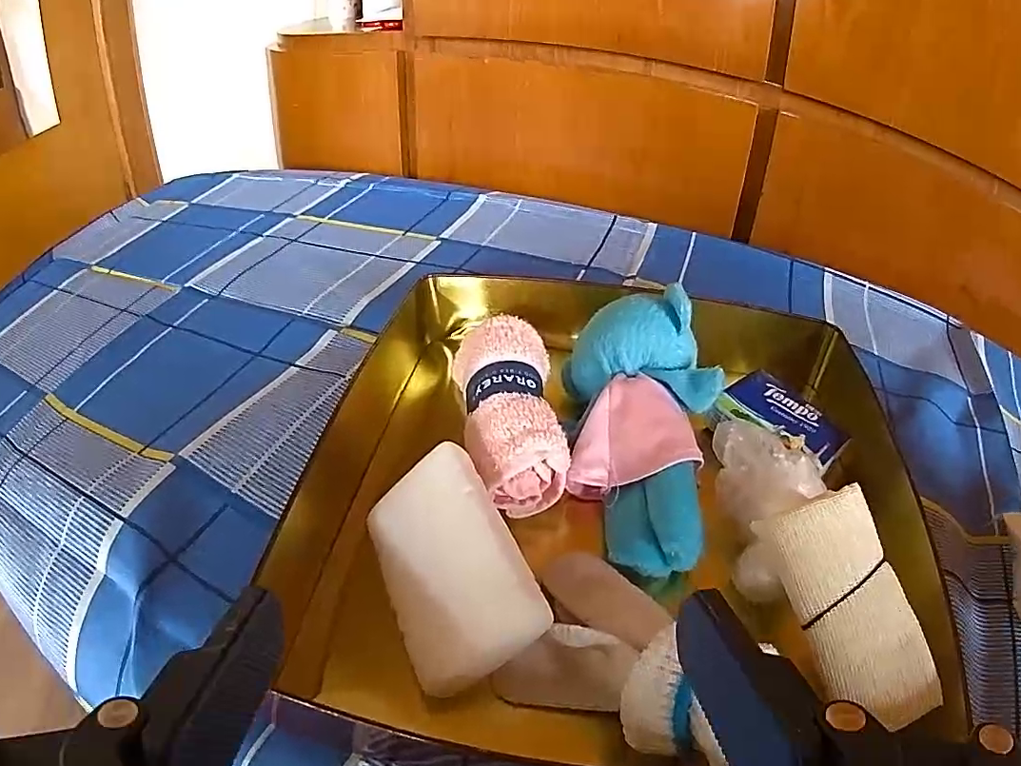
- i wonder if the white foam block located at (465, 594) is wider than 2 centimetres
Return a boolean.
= true
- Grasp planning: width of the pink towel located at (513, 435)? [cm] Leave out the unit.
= 4.1
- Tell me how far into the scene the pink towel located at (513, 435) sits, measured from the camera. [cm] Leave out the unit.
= 25.9
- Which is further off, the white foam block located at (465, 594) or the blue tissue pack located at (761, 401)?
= blue tissue pack
